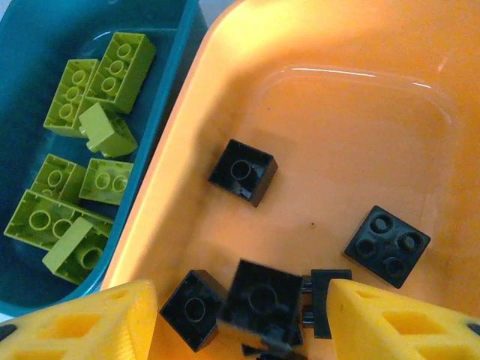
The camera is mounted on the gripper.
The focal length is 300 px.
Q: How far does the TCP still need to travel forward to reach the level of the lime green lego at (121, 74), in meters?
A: Approx. 0.182 meters.
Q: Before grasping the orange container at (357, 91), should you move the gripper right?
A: yep
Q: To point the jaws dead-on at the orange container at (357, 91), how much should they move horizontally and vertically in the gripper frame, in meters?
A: Move 0.079 meters right and 0.042 meters up.
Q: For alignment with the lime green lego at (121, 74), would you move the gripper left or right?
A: Left, no doubt.
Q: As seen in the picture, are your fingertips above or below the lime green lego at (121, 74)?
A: In the picture, the fingertips are below the lime green lego at (121, 74).
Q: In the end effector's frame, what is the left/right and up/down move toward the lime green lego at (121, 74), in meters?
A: Go 0.095 meters left and 0.049 meters up.
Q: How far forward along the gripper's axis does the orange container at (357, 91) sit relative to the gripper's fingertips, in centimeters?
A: 13.5 centimeters.
